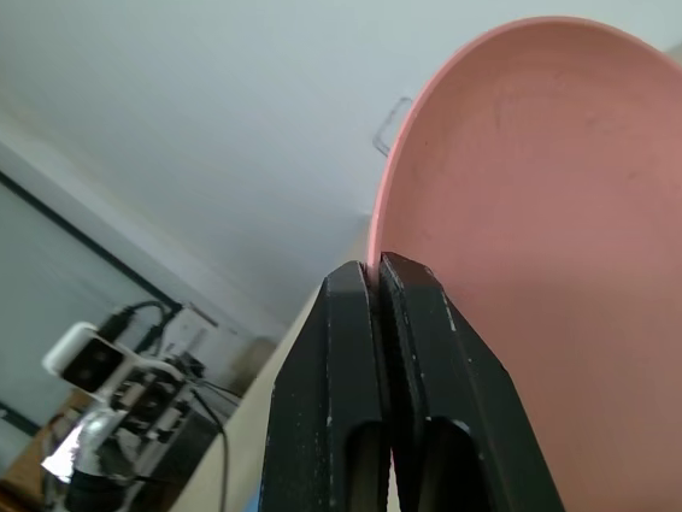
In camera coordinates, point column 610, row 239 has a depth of 16.3 centimeters.
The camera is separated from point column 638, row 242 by 16.7 centimeters.
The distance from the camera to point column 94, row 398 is 37.5 centimeters.
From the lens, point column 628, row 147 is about 16.8 centimeters away.
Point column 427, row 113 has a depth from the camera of 12.0 centimeters.
